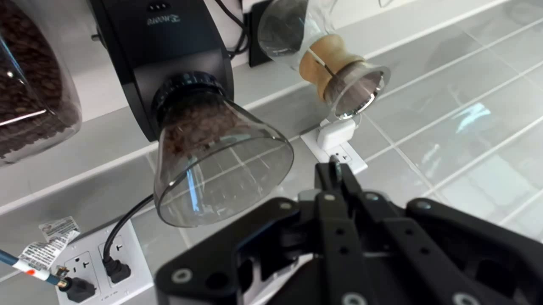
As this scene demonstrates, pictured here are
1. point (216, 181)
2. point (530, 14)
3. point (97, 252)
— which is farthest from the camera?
point (530, 14)

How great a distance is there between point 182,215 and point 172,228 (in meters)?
0.215

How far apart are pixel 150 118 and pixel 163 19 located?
9.6cm

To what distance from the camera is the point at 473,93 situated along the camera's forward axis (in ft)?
2.176

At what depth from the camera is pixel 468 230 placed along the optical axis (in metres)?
0.104

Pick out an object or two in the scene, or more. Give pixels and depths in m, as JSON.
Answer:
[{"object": "black coffee grinder", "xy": [165, 51], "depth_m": 0.293}]

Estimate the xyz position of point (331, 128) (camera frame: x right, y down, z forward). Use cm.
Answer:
(9.5, -4.2, 52.0)

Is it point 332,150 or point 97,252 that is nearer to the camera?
point 97,252

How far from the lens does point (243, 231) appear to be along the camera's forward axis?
10.5 centimetres

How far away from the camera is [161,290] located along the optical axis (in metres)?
0.079

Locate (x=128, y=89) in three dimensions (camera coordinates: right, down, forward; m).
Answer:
(-0.141, -0.063, 0.301)

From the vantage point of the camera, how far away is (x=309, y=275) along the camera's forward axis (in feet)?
0.286

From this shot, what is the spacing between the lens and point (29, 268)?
0.335m

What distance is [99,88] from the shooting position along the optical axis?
1.724 ft

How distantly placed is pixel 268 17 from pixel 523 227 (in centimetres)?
55.7

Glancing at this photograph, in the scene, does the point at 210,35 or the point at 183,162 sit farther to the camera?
the point at 210,35

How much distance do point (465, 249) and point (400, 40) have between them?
0.740m

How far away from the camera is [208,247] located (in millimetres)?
97
